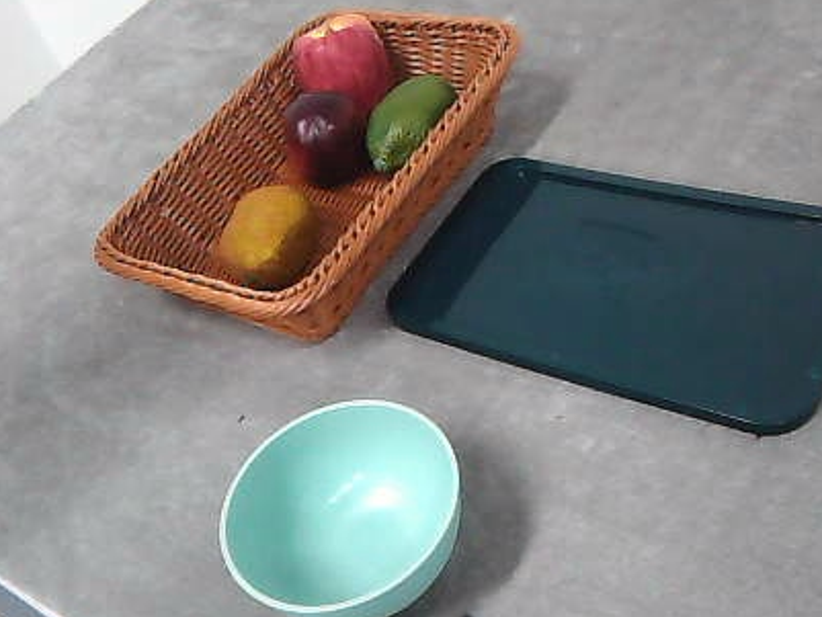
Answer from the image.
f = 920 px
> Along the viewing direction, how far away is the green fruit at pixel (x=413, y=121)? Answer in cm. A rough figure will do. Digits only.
62
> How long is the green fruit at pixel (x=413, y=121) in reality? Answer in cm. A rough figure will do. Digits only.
8
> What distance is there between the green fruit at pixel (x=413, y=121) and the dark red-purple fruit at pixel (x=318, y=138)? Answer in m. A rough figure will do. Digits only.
0.07
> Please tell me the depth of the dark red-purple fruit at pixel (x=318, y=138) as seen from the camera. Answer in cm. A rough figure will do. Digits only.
63
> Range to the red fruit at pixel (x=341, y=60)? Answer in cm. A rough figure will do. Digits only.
66
